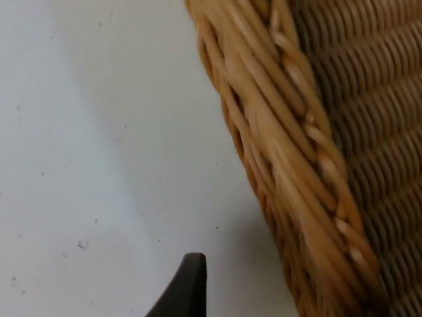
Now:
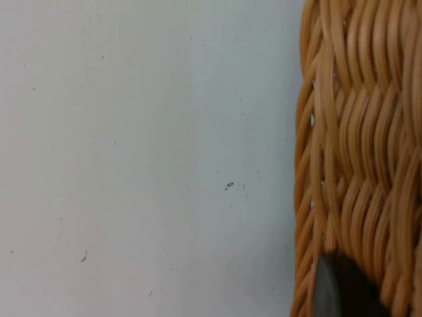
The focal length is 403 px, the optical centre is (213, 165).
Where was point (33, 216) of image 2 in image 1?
out of view
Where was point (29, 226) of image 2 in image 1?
out of view
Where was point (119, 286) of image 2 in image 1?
out of view
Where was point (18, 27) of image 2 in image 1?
out of view
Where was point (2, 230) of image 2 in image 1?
out of view
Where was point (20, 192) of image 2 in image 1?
out of view
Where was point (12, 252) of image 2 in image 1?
out of view
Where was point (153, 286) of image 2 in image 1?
out of view
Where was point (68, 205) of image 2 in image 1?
out of view
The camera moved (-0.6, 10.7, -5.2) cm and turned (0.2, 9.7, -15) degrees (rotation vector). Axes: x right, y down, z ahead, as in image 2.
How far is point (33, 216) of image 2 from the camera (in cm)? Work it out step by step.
Same point in image 1: out of view, so can't triangulate
Depth by eye ~ 18.9 cm
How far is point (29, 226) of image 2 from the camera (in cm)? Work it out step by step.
Same point in image 1: out of view, so can't triangulate
Depth by eye ~ 18.8 cm
